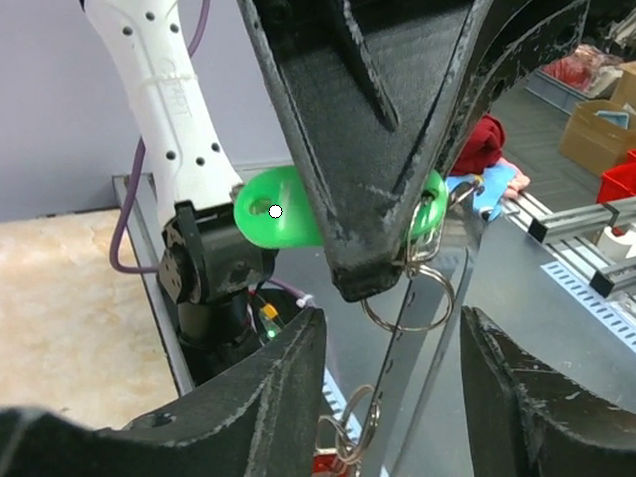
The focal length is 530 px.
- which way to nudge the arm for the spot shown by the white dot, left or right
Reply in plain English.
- I'd say left.
